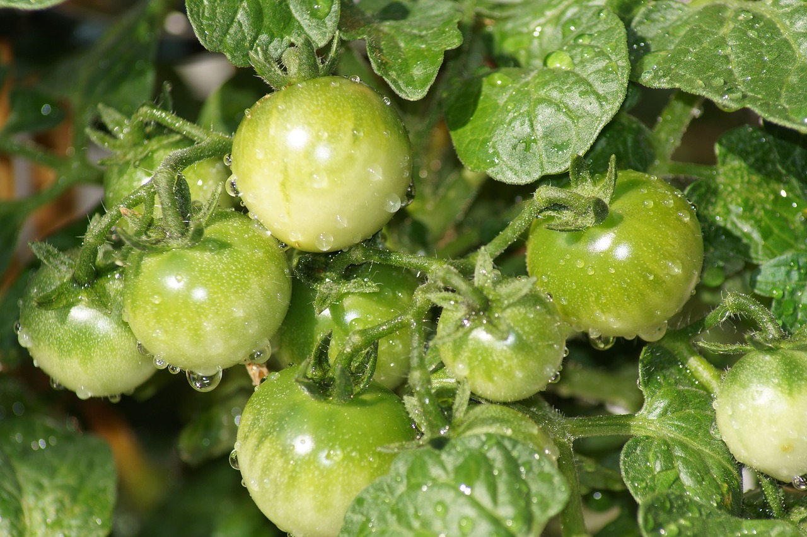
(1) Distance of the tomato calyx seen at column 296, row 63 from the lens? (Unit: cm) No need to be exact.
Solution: 21 centimetres.
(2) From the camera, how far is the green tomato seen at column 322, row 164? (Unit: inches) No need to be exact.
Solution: That's 8 inches.
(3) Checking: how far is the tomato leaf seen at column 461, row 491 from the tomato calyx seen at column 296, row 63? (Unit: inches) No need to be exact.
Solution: I get 3 inches.
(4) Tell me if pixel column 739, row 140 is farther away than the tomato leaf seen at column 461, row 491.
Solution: yes
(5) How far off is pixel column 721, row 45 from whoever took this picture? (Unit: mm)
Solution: It's 229 millimetres away.
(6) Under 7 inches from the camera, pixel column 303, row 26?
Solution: no
